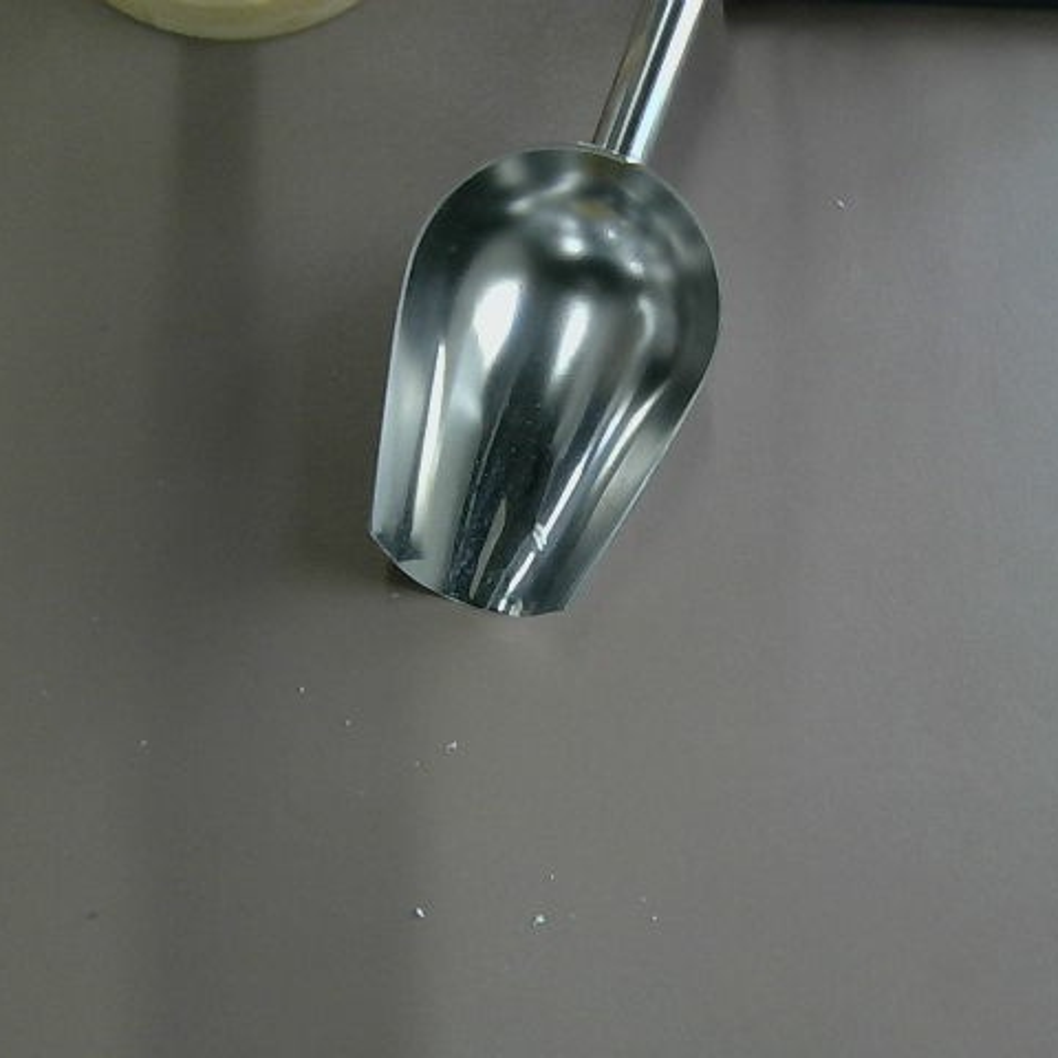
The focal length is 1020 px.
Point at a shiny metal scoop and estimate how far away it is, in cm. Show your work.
Position in the image: (558, 307)
Opposite edges: (408, 272), (716, 327)
Size in pixels = sqrt((716 - 408)**2 + (327 - 272)**2) = 313 px
Actual size ~ 9.4 cm
Depth = focal length * actual size / size in pixels = 1020 * 9.4 / 313 = 30.6 cm
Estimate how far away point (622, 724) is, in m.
0.342
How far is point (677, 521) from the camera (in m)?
0.346
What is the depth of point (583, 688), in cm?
34.2
